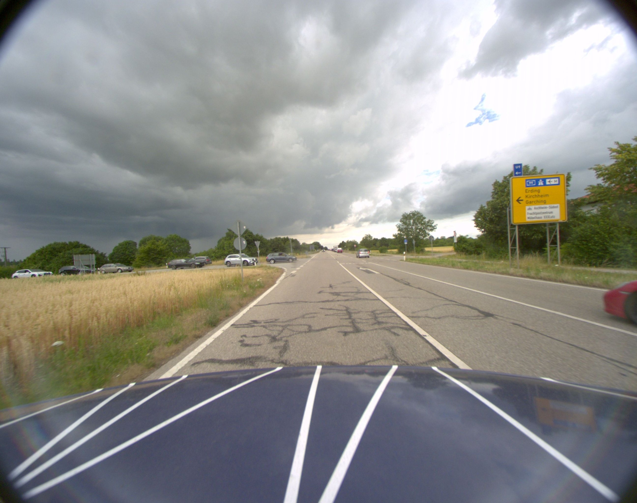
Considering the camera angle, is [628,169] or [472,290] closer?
[472,290]

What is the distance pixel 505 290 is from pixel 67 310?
11.8 meters

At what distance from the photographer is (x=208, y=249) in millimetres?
59125

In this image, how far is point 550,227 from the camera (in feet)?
58.9

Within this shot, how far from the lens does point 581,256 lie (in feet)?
44.5

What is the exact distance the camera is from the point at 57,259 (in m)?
49.4

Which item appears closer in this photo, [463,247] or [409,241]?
[463,247]

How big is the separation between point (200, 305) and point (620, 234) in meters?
20.8

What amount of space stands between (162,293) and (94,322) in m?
2.58

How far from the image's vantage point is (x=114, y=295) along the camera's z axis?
6325 millimetres

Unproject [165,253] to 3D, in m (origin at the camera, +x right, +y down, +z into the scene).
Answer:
(-34.26, -0.21, 49.78)

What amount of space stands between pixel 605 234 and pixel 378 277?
1315cm

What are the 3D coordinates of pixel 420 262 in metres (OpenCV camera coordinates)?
(9.24, 0.79, 20.57)

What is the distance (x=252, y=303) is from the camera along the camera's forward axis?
281 inches

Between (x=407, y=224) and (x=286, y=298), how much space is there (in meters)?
41.4

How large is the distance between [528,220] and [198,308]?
15.1m

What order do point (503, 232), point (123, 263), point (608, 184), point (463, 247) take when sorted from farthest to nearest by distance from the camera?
point (123, 263) > point (463, 247) > point (503, 232) > point (608, 184)

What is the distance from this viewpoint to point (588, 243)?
525 inches

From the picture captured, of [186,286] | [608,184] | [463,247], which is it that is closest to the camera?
[186,286]

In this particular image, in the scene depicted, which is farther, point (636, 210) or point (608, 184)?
point (608, 184)

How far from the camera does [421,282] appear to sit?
32.9 ft

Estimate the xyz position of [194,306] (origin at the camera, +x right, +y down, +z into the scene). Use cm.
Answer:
(-344, 144, 615)

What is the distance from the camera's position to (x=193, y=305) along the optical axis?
6.32 m
